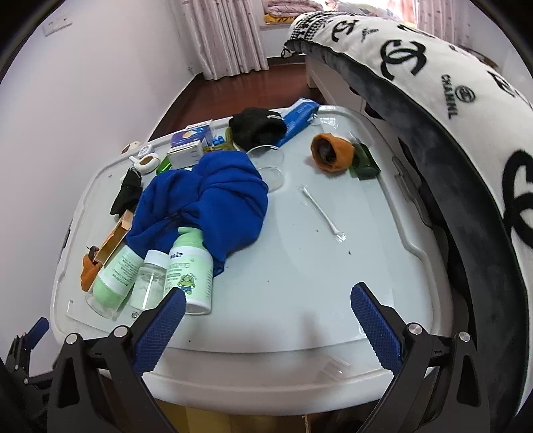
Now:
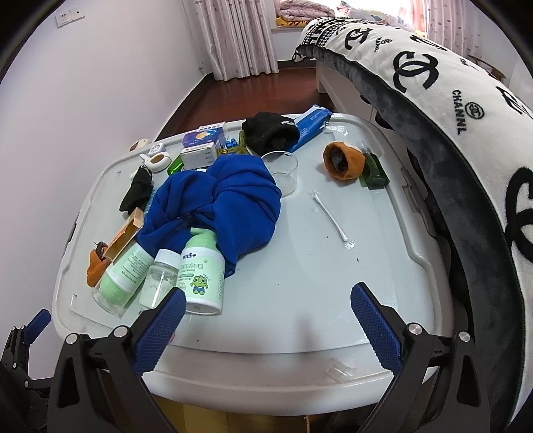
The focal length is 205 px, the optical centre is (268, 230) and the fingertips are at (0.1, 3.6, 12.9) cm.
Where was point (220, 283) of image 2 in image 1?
[208, 281]
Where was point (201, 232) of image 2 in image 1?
[187, 231]
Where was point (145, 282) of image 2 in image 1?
[135, 284]
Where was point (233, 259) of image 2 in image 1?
[221, 257]
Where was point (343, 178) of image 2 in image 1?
[332, 170]
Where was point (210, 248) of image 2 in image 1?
[197, 246]
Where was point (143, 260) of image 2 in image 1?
[133, 262]
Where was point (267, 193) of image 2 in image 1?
[253, 188]
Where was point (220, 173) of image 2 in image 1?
[204, 171]
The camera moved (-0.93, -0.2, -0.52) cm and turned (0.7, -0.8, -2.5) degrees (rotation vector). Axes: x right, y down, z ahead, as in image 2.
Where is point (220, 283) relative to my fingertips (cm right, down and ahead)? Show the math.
Match in image 1: (208, 281)
Lens distortion: too large to triangulate
Depth: about 18.5 cm
Right of the camera: about -4.6 cm
Down from the camera: about 5.0 cm
From the fingertips = (right, down, depth) - fingertips = (-4.6, 5.0, 18.5) - (0.1, 3.6, 12.9) = (-4.7, 1.4, 5.6) cm
Would closing now pinch that exact spot? no
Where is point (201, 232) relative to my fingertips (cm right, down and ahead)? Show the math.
Match in image 1: (187, 231)
Lens distortion: too large to triangulate
Depth: about 20.6 cm
Right of the camera: about -7.1 cm
Down from the camera: about 0.2 cm
From the fingertips = (right, down, depth) - fingertips = (-7.1, 0.2, 20.6) - (0.1, 3.6, 12.9) = (-7.2, -3.4, 7.7) cm
Would closing now pinch that exact spot? no
